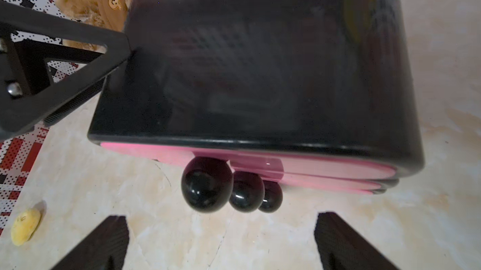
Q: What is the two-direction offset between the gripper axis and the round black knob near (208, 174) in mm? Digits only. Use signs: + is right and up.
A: [-6, 2]
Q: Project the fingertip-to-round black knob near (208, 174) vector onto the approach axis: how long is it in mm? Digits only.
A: 30
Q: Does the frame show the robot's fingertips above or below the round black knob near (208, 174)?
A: below
